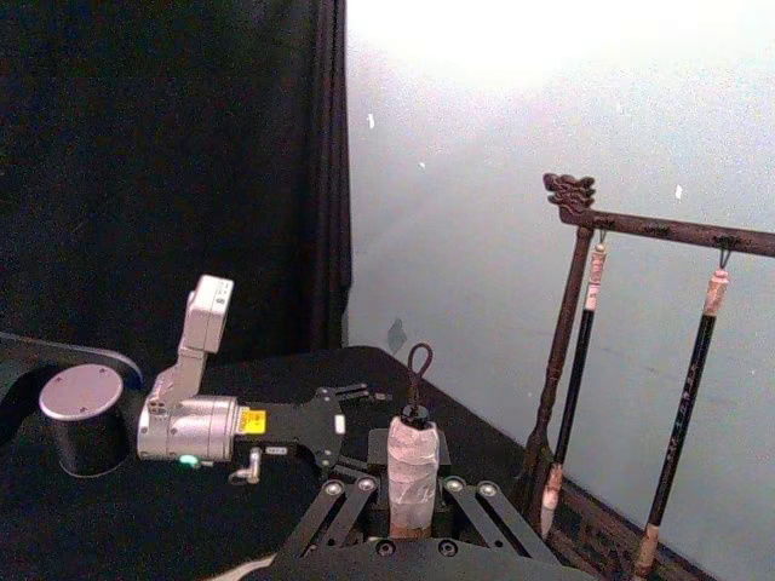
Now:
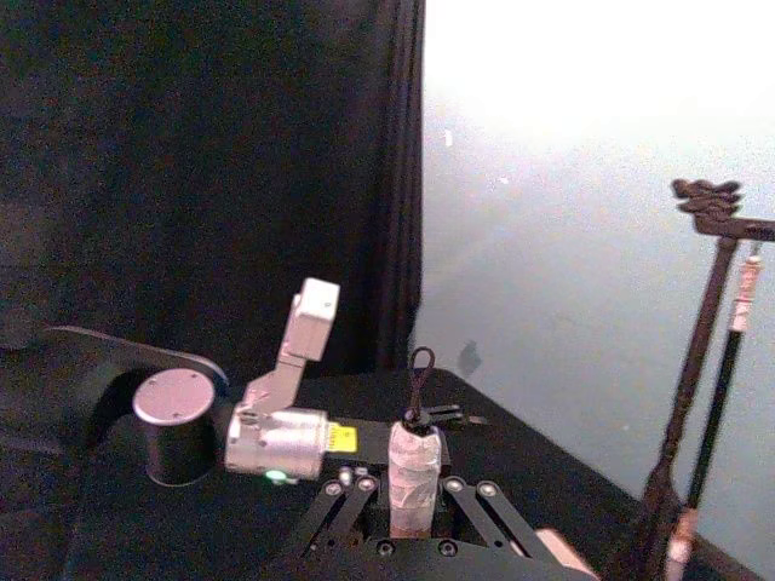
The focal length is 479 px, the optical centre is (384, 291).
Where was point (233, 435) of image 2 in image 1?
[143, 425]
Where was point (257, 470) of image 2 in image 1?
[169, 456]
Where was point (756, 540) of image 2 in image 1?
[627, 484]
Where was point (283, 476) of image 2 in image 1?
[196, 459]
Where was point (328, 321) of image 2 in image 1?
[221, 315]
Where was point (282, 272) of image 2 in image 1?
[210, 259]
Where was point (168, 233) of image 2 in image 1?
[85, 222]
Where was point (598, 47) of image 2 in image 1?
[499, 39]
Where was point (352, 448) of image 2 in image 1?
[261, 430]
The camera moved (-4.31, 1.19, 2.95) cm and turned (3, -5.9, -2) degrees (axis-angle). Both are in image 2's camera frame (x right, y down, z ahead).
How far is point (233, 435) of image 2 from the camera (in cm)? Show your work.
Match in image 1: (143, 425)
Lens distortion: small
Without the rotation = (143, 425) rotated by (-3, 5.9, 2) degrees = (194, 438)
Disparity in x = 194 - 233 = -39 px
Pixels from centre = 194 - 384 = -190 px
Depth = (focal length * move right - pixels from centre * move ahead) / disparity = (479 * (-4.31) - (-190) * 2.95) / (-39) = (-2064.49 - (-560.5)) / (-39) = -1503.99 / (-39) = 38.6 cm
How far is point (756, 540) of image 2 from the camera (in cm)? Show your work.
Match in image 1: (627, 484)
Lens distortion: small
Without the rotation = (627, 484) rotated by (-3, 5.9, 2) degrees = (692, 537)
Disparity in x = 692 - 756 = -64 px
Pixels from centre = 692 - 384 = 308 px
Depth = (focal length * move right - pixels from centre * move ahead) / disparity = (479 * (-4.31) - 308 * 2.95) / (-64) = (-2064.49 - 908.6) / (-64) = -2973.09 / (-64) = 46.5 cm
